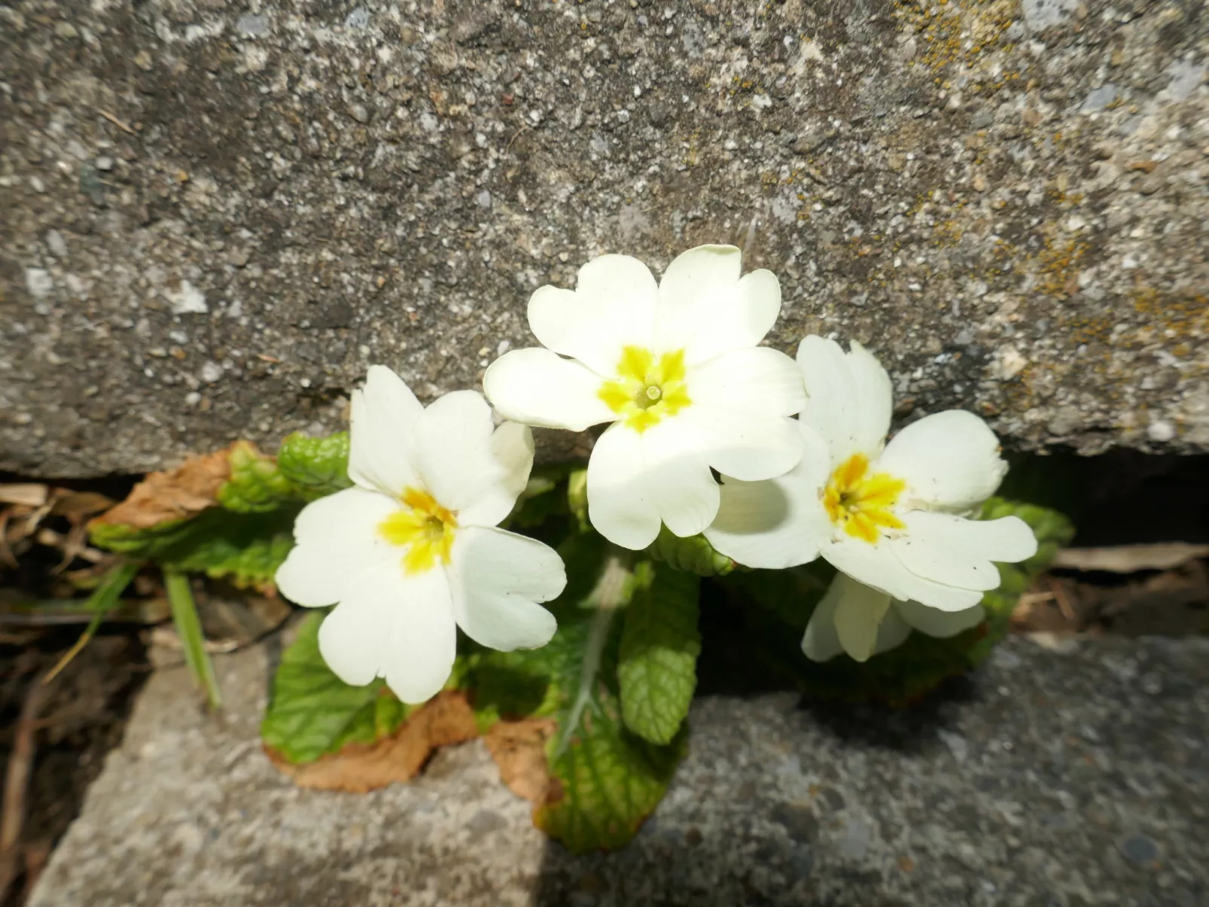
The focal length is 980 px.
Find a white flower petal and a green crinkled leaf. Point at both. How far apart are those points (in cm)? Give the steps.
White flower petal: pixel (893, 573), depth: about 8.6 cm
Green crinkled leaf: pixel (917, 648), depth: about 11.3 cm
Gap in the image plane: about 1.6 cm
Depth gap = 11.3 - 8.6 = 2.7 cm
Distance = sqrt(gap in the image plane^2 + depth gap^2) = sqrt(1.6^2 + 2.7^2) = 3.1 cm
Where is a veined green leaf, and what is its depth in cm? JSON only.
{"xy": [598, 747], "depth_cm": 11.1}
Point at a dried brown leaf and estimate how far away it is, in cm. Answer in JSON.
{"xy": [387, 751], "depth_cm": 11.5}
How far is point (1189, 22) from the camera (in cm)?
8.7
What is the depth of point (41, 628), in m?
0.12
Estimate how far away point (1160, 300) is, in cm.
9.6
